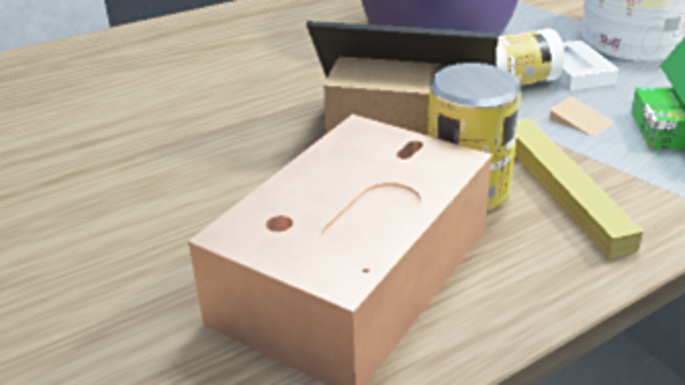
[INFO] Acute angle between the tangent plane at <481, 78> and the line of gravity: 90 degrees
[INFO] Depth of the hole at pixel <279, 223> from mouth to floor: 0.013 metres
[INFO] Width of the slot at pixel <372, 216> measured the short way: 0.044 metres
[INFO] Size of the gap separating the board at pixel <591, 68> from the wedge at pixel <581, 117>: 0.039 metres
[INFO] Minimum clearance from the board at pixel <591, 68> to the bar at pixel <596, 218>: 0.121 metres
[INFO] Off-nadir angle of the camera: 55 degrees
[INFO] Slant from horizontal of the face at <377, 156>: 0 degrees
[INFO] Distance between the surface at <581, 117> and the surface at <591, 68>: 0.097 metres
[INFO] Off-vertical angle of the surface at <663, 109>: 89 degrees
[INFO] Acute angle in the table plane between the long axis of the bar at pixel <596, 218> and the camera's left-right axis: 75 degrees
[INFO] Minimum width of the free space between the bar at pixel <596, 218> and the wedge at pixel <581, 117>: 0.044 metres
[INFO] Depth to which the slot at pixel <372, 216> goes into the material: 0.004 metres
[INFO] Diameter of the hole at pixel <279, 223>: 0.019 metres
